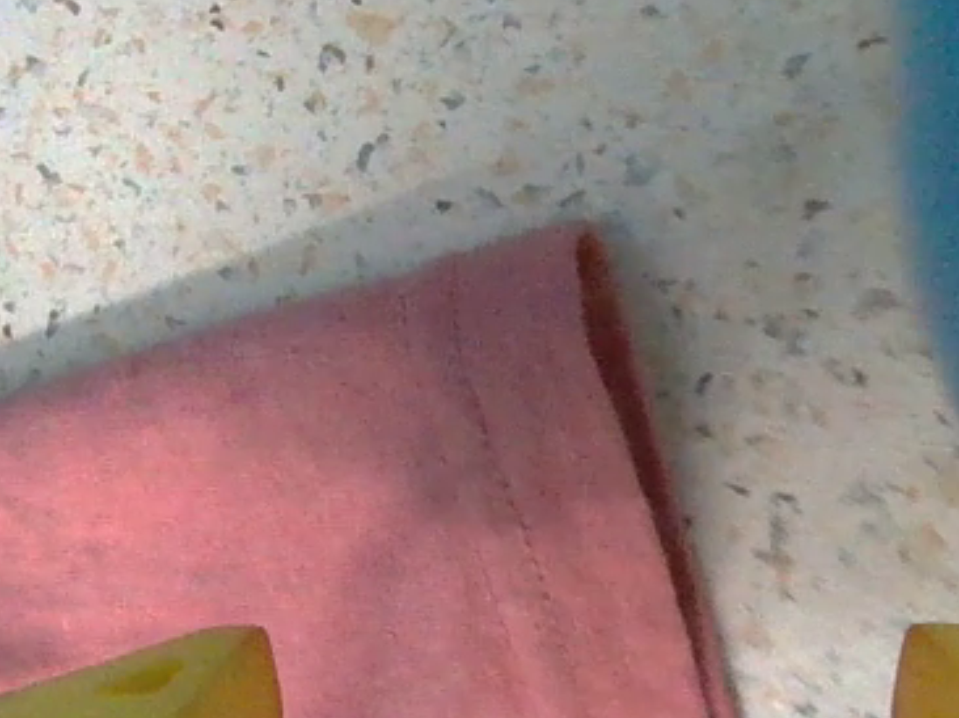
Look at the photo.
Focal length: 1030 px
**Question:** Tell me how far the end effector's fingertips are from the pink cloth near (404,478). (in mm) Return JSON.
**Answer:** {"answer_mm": 35}

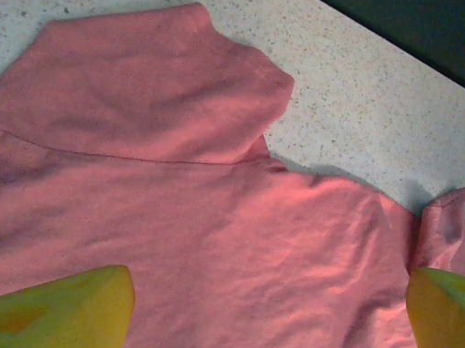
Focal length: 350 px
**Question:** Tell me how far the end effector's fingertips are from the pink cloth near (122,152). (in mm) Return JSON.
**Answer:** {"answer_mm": 200}

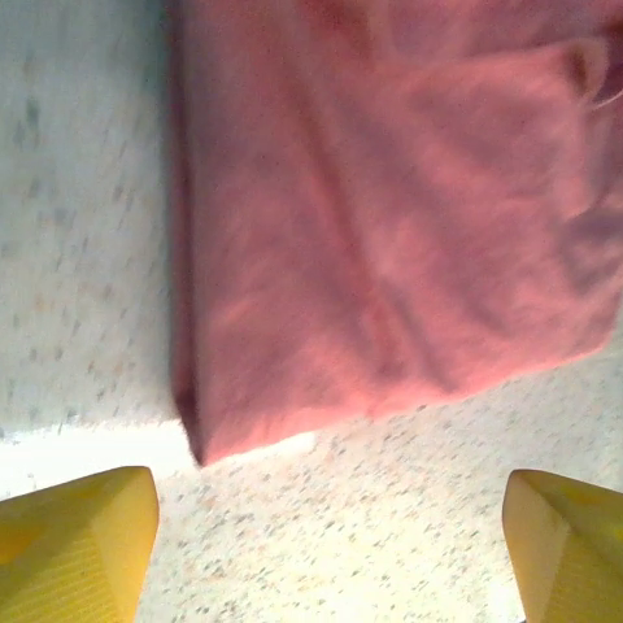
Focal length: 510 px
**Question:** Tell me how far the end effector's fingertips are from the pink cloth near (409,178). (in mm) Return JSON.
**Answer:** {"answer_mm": 126}

